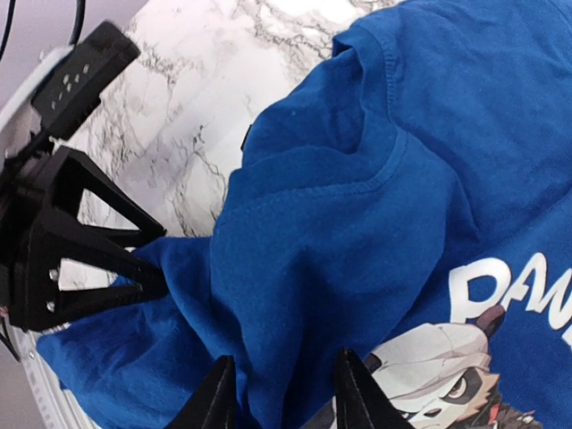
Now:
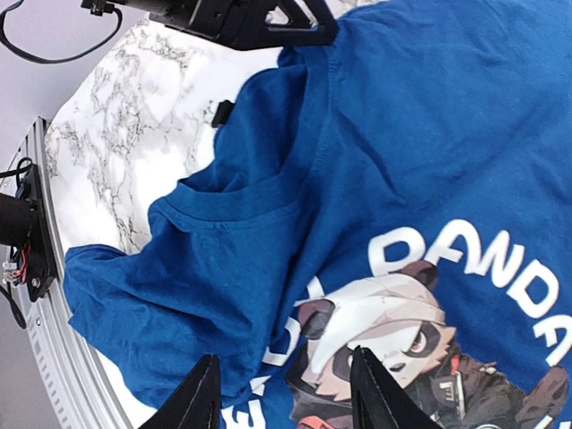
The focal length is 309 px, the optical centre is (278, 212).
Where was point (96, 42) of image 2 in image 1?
hidden
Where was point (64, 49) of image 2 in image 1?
hidden
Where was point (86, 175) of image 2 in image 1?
hidden
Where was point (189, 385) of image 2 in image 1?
on the gripper
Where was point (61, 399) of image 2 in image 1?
out of view
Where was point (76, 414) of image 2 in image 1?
out of view
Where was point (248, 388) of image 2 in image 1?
out of view
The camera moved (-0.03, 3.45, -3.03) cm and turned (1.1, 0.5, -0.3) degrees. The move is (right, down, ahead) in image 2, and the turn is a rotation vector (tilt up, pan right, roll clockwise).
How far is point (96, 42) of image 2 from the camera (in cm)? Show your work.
In image 1: hidden, so can't triangulate
Estimated depth ≈ 37.7 cm
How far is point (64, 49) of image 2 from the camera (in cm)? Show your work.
In image 1: hidden, so can't triangulate
Estimated depth ≈ 35.1 cm
